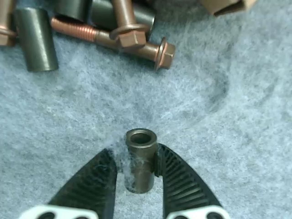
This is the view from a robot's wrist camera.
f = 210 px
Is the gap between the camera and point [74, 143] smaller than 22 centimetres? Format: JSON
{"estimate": true}
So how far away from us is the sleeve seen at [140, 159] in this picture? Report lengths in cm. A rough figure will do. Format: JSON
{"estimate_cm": 11}
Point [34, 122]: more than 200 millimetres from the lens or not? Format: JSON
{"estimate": false}
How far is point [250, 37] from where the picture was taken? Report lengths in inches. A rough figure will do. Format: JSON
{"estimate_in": 5}
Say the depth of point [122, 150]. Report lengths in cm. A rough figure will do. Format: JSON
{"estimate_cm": 11}
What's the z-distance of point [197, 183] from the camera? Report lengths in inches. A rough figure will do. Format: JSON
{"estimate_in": 4}
